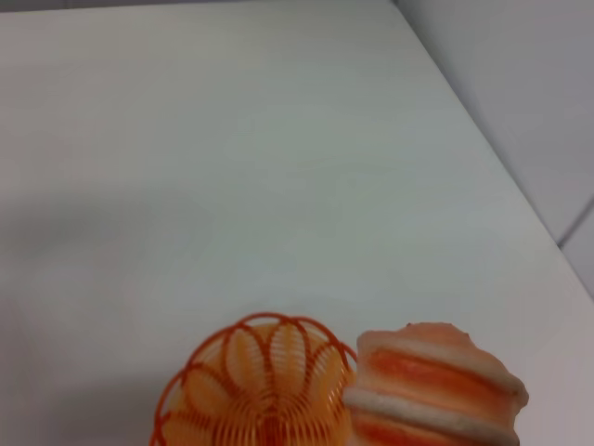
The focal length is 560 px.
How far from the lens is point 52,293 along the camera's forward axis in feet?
1.285

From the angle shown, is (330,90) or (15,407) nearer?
(15,407)

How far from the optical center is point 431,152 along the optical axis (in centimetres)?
52.6

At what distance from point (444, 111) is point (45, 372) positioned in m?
0.422

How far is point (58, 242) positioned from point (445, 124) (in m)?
0.366

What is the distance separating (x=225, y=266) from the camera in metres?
0.421

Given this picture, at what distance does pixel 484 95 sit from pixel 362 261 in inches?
8.70

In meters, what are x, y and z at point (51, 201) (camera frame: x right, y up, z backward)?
(-0.196, 0.018, -0.441)

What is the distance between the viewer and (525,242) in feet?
1.541

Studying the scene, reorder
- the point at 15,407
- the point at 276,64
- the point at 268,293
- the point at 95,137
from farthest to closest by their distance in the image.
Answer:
the point at 276,64 → the point at 95,137 → the point at 268,293 → the point at 15,407

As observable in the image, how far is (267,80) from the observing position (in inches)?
22.26

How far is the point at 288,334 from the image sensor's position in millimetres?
377

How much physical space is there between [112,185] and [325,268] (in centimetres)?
18.5

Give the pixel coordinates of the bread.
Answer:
(432, 390)

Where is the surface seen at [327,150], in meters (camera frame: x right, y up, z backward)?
(0.022, 0.067, -0.511)

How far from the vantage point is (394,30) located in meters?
0.649

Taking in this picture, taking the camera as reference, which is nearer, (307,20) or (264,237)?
(264,237)

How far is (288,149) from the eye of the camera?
0.507 m
